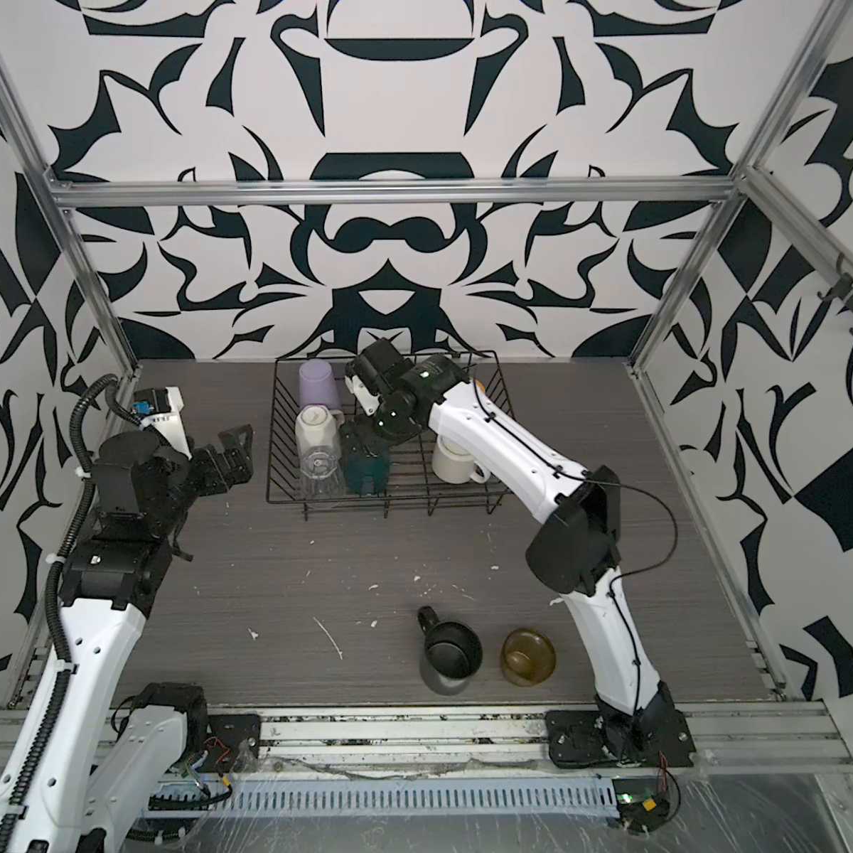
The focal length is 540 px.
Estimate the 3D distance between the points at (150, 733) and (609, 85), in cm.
108.8
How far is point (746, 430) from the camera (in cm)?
93.8
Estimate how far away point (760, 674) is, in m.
0.816
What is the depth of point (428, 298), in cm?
116.0
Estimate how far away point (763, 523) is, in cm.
89.6
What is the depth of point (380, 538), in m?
0.963
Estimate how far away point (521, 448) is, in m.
0.588
